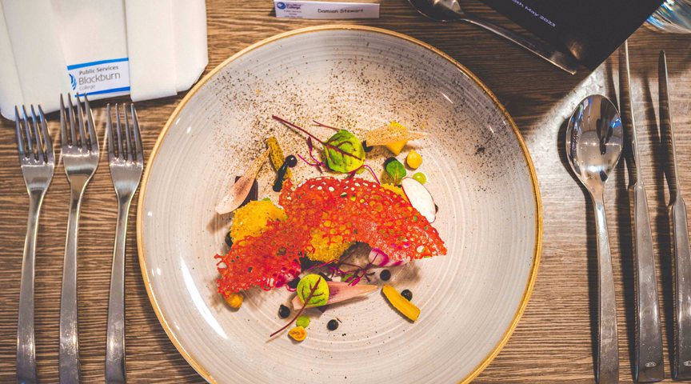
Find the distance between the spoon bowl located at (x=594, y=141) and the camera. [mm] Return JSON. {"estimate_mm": 388}
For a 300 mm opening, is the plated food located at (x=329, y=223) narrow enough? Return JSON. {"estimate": true}
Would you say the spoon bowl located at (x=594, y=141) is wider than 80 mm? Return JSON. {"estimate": false}
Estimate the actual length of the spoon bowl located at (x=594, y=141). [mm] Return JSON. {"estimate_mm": 69}
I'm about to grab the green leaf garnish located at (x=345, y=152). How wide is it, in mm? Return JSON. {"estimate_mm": 27}
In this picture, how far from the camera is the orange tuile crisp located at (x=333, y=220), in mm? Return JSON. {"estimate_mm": 373}
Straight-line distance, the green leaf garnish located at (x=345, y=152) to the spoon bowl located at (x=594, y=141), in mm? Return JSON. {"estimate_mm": 174}
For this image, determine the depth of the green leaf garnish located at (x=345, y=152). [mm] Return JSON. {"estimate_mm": 392}
